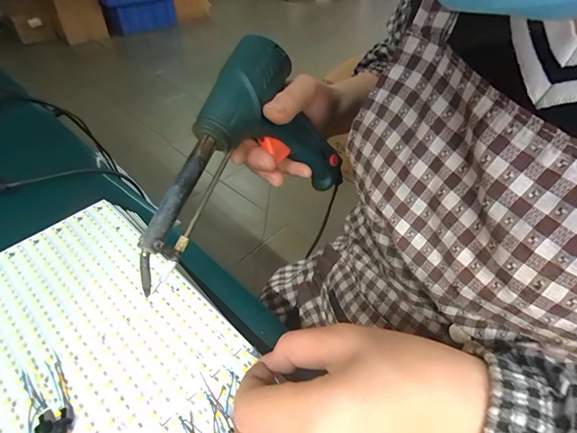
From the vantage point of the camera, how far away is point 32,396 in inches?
7.60

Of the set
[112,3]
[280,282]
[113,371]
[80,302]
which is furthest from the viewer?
[112,3]

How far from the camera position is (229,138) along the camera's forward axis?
0.738 ft

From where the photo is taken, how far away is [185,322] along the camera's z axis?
229 mm

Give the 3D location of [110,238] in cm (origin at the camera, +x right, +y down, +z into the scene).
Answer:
(-15.2, 1.9, 27.6)

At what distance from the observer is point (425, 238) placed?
0.206 metres

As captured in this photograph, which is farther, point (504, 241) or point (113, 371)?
point (113, 371)

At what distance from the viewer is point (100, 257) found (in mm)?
263

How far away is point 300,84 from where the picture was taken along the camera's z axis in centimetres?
24.7

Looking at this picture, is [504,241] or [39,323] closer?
[504,241]

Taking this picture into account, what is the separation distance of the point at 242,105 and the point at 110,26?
7.061 feet

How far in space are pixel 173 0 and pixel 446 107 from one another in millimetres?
2727

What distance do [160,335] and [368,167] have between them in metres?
0.186

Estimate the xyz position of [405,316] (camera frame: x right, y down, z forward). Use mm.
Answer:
(101, 86, 279)

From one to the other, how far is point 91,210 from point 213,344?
0.175 meters

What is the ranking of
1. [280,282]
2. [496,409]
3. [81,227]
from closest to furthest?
[496,409]
[81,227]
[280,282]

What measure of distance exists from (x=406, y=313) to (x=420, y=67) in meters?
0.193

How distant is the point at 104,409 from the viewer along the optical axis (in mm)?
191

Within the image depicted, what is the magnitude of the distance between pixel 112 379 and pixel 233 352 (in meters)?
0.076

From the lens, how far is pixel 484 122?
17.0cm

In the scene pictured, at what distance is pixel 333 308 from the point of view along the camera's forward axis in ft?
1.073

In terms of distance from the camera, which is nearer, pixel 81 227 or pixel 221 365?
pixel 221 365

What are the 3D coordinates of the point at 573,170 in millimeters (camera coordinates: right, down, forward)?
(129, -21, 147)
